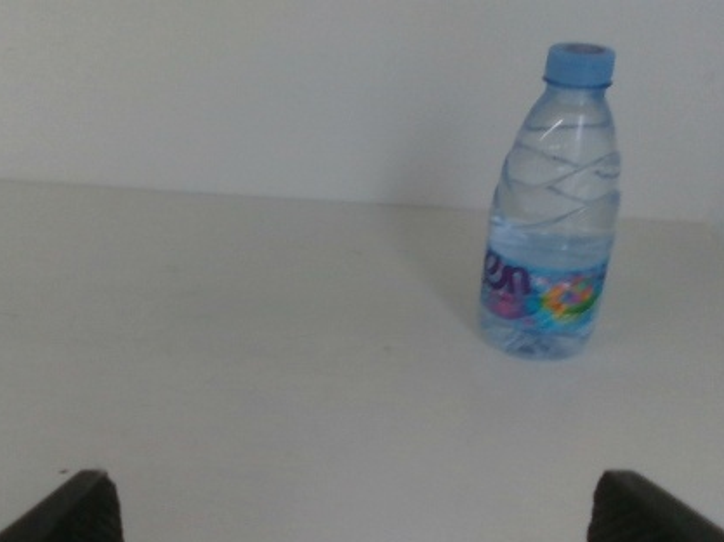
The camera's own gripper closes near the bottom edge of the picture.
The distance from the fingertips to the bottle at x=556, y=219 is 30.5 centimetres.
